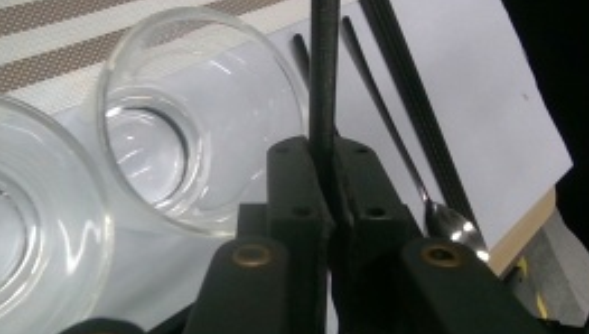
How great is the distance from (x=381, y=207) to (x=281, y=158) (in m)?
0.03

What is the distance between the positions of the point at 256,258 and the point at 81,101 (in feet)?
0.55

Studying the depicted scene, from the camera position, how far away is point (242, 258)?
73mm

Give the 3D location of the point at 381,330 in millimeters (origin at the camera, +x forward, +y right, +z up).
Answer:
(85, 15, -28)

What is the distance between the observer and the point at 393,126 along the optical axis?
32.2cm

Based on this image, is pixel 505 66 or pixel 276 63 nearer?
pixel 276 63

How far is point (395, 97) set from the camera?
1.077 ft

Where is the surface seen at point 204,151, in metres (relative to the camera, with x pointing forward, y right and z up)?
(0.241, -0.045, 0.008)

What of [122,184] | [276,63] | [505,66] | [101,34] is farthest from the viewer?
[505,66]

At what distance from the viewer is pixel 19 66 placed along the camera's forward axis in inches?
7.66

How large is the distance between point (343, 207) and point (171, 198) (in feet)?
0.50

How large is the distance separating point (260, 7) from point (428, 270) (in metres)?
0.23

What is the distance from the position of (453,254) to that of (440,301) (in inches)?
0.50

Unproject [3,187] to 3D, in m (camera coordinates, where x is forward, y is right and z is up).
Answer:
(0.182, -0.114, -0.008)

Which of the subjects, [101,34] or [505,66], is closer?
[101,34]

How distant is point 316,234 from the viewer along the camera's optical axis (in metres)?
0.08

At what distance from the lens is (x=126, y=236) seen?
0.694 ft

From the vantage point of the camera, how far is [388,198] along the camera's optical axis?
0.09 meters

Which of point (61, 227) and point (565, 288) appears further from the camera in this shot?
point (565, 288)

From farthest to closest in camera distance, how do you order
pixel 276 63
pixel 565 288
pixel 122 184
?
1. pixel 565 288
2. pixel 276 63
3. pixel 122 184

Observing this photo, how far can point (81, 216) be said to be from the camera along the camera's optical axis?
0.20m

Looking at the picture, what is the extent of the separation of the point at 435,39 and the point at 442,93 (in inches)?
1.65

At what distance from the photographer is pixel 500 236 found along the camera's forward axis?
375mm
